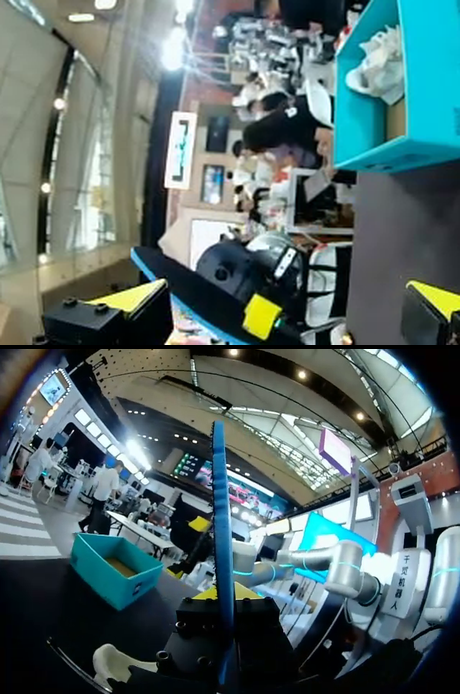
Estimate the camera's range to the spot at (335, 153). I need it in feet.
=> The spot at (335, 153) sits about 2.4 feet away.
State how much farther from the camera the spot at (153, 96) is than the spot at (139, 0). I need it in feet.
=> 3.3 feet.
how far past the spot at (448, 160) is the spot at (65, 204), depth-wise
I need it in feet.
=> Close to 18.4 feet.
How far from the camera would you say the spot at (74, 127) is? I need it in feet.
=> Its depth is about 20.3 feet.
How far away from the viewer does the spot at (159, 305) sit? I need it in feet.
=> About 0.3 feet.
